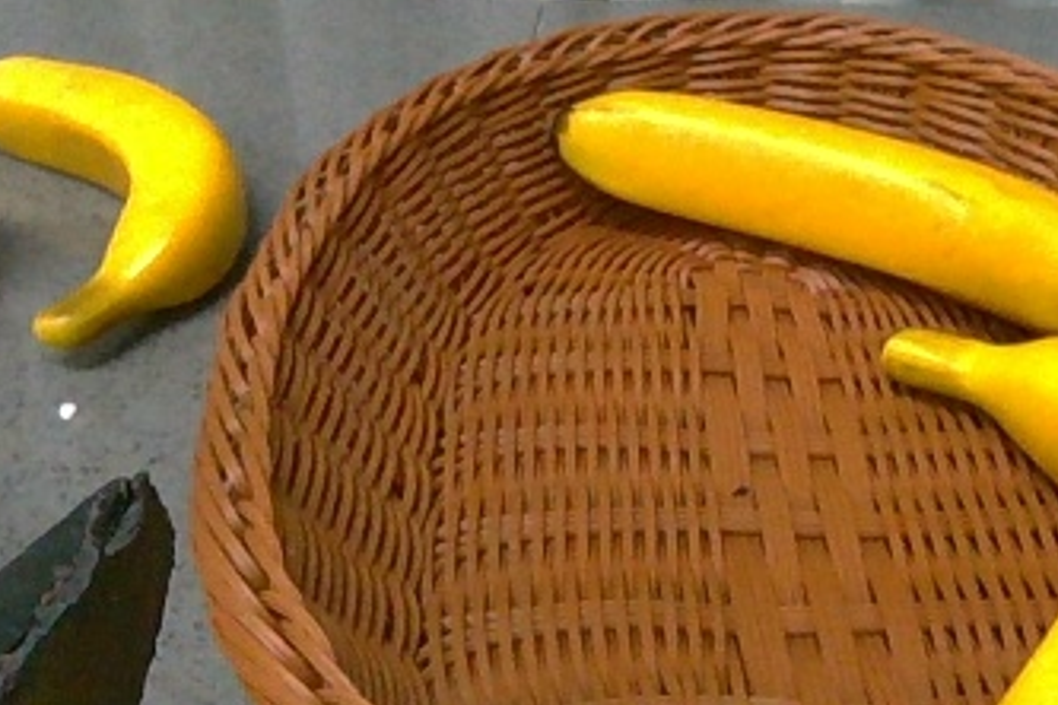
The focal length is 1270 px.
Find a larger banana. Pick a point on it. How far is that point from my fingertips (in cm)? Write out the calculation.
Where the fingertips would meet: at (637, 499), depth ≈ 10.0 cm
Larger banana: at (935, 217), depth ≈ 35.8 cm
Forward = object depth - fingertip depth = 35.8 - 10.0 = 25.8 cm
Right of the fingertips ≈ 10.4 cm
Down from the fingertips ≈ -2.2 cm
Straight-line distance = sqrt(forward^2 + right^2 + down^2) = sqrt(25.8^2 + 10.4^2 + (-2.2)^2) = 27.9 cm
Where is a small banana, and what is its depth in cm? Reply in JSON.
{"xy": [109, 128], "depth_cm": 44.5}
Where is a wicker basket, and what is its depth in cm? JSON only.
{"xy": [624, 604], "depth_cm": 28.2}
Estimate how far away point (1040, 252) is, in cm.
33.5
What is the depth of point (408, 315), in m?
0.346
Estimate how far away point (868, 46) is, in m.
0.414
